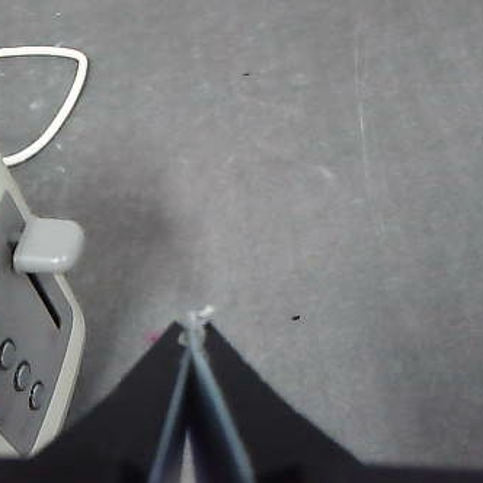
[request] Estimate the camera's range to the grey button at (37,397). (in millimeters) Answer in a sentence.
[reply] Measured from the camera, the grey button at (37,397) is 322 millimetres away.
[request] How far must I translate sideways so my jaws align with the grey button at (37,397), in millimeters? Answer in a sentence.
[reply] The lateral shift required before the jaws line up with the grey button at (37,397) is 80 millimetres left.
